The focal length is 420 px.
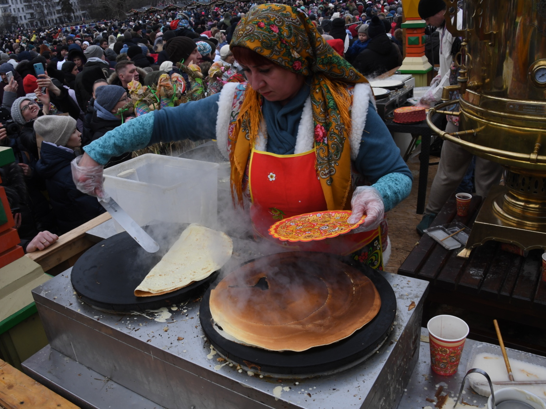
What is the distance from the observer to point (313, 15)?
15.0m

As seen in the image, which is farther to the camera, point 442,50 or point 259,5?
point 442,50

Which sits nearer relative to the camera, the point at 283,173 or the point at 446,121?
the point at 283,173

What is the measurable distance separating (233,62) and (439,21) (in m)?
2.67

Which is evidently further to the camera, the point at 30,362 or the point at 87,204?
the point at 87,204

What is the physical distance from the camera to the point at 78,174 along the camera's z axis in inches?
61.7

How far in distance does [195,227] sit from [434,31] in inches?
247

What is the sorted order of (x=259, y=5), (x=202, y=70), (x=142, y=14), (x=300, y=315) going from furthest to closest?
1. (x=142, y=14)
2. (x=202, y=70)
3. (x=259, y=5)
4. (x=300, y=315)

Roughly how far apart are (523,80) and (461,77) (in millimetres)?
318

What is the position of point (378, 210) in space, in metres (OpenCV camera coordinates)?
(0.34, 0.02, 1.35)

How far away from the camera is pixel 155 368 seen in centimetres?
127

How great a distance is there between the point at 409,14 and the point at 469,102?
15.7 feet

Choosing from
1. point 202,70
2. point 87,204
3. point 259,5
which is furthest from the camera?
point 202,70

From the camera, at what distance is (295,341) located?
1.11 meters

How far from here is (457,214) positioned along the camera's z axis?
2839 millimetres

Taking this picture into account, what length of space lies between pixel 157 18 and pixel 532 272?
33239 millimetres

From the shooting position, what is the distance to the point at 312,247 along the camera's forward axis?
5.83 feet

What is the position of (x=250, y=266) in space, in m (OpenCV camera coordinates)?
(-0.08, 0.22, 1.45)

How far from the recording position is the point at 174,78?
3.81 meters

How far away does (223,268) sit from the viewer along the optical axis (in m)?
1.53

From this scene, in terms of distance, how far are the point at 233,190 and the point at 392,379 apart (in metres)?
1.04

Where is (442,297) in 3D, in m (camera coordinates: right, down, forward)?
(0.89, 0.49, 2.23)

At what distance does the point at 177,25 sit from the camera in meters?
13.5
